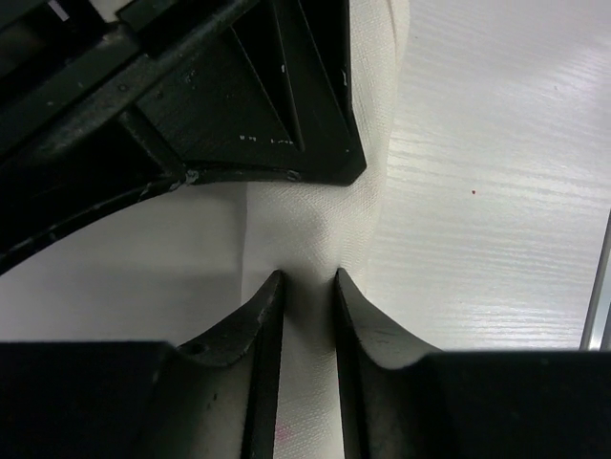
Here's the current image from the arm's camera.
Operator: Tell me the distance from the camera to pixel (x=357, y=144).
Robot: About 5.4 in.
Operator: Tell me the distance from the camera to the cloth at (x=305, y=225).
Robot: About 5.4 in.
Operator: Tell me the distance from the camera to pixel (x=33, y=444).
Robot: About 1.2 in.
